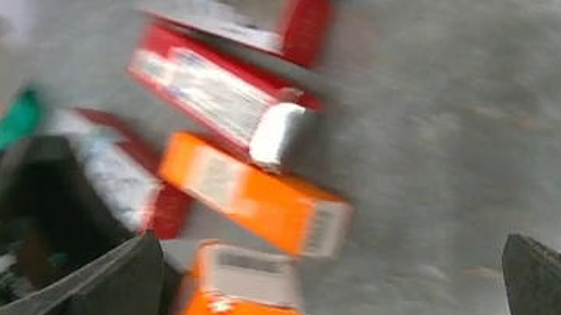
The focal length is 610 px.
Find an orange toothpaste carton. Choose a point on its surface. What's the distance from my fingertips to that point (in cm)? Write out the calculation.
Where the fingertips would meet: at (332, 250), depth ≈ 14.9 cm
Orange toothpaste carton: at (303, 219), depth ≈ 36.3 cm
Forward = object depth - fingertip depth = 36.3 - 14.9 = 21.4 cm
Right of the fingertips ≈ -2.0 cm
Down from the fingertips ≈ 1.1 cm
Distance = sqrt(forward^2 + right^2 + down^2) = sqrt(21.4^2 + (-2.0)^2 + 1.1^2) = 21.5 cm
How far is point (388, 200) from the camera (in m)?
0.365
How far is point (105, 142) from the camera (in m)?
0.515
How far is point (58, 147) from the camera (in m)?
0.232
